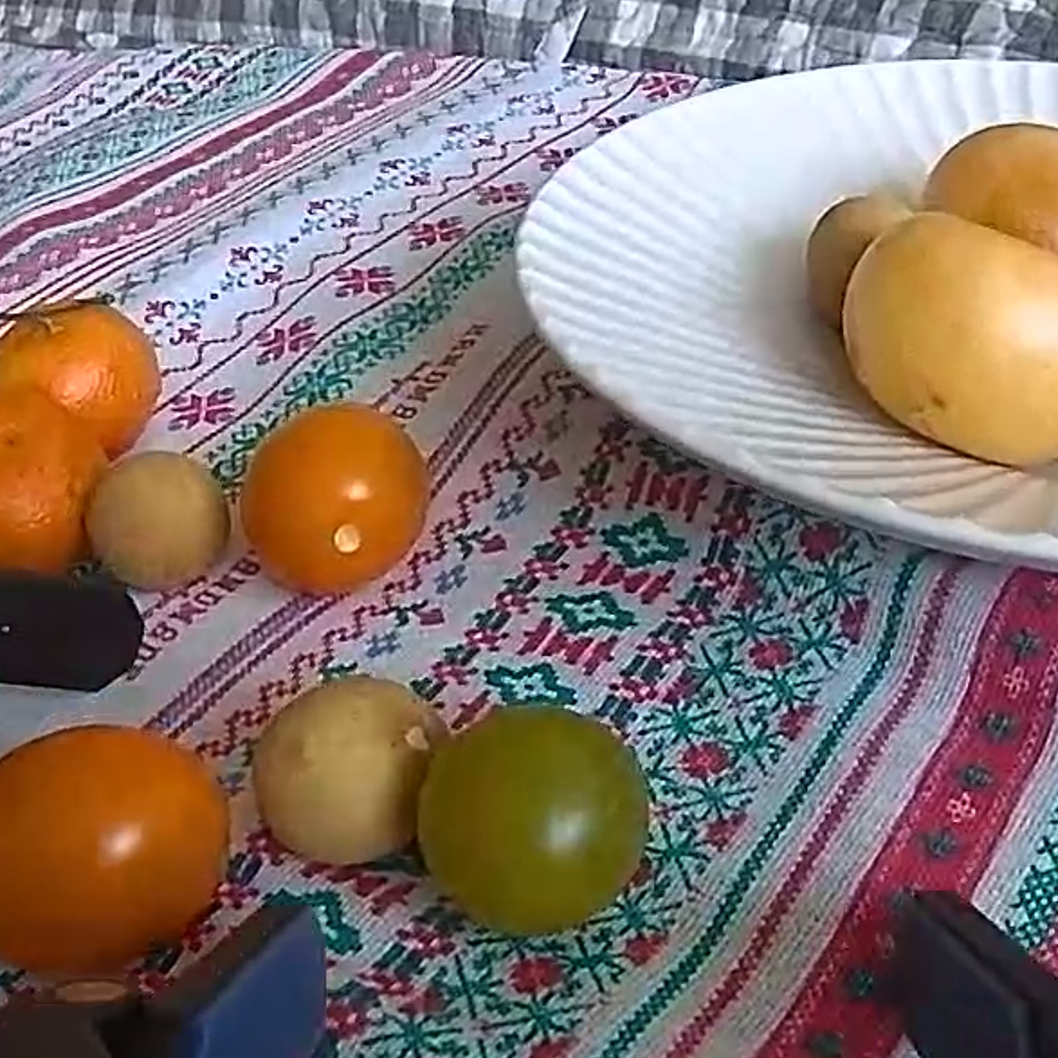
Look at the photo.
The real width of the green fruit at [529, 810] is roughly 29mm.
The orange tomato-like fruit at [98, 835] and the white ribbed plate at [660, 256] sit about 158mm from each other.
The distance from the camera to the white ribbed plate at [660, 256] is 258mm.
